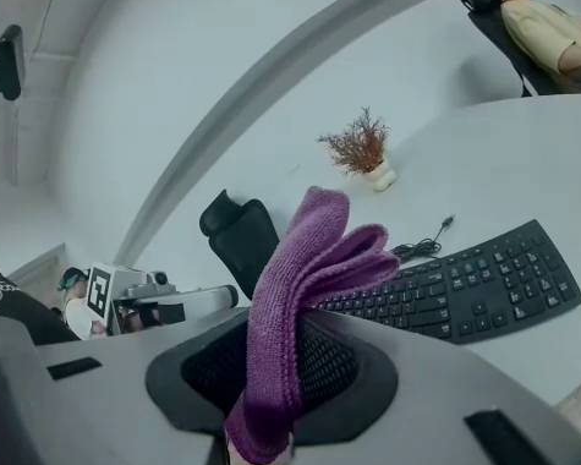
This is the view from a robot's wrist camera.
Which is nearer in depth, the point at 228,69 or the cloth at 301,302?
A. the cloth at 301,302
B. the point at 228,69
A
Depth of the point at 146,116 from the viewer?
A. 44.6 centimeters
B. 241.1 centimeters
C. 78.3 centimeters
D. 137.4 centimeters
C
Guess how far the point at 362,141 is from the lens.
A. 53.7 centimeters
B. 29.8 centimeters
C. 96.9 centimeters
A
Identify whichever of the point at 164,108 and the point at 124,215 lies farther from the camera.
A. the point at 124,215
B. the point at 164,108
A
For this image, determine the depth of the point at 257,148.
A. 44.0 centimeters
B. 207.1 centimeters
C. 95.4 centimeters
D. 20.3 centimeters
C
